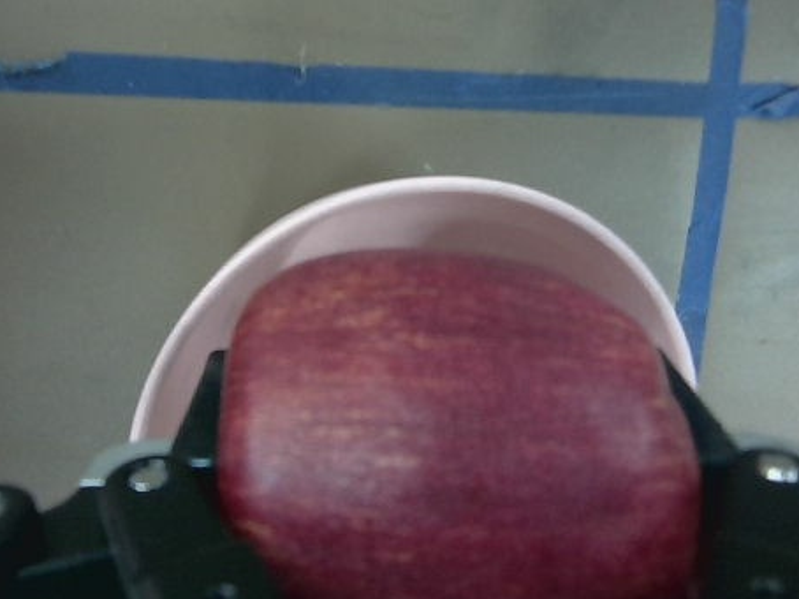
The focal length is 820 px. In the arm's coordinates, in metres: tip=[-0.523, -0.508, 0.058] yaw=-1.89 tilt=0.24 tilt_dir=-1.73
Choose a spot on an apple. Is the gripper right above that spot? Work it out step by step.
Apple: pixel (456, 437)
Going straight down, the gripper lands at: (434, 392)
Gap right in the picture ≈ -0.011 m (measured parallel to the ground, though from here the point appears right of the landing spot)
Gap up in the picture ≈ 0.013 m (measured parallel to the ground, though from here the point appears below the landing spot)
Picture right, in the arm's axes = (cos(yaw), sin(yaw)) = (cos(-1.89), sin(-1.89)) = (-0.314, -0.949)
Picture up, in the arm's axes = (-sin(yaw), cos(yaw)) = (0.949, -0.314)
Move = gap right · picture right + gap up · picture up = -0.011 · (-0.314, -0.949) + 0.013 · (0.949, -0.314) = (0.016, 0.006) m
New position = tip + move = (-0.523, -0.508) + (0.016, 0.006) = (-0.507, -0.502) m
Distance to move = √(0.016² + 0.006²) = 0.017 m
Lined up (within 0.02 m)? 0.017 < 0.02, so yes
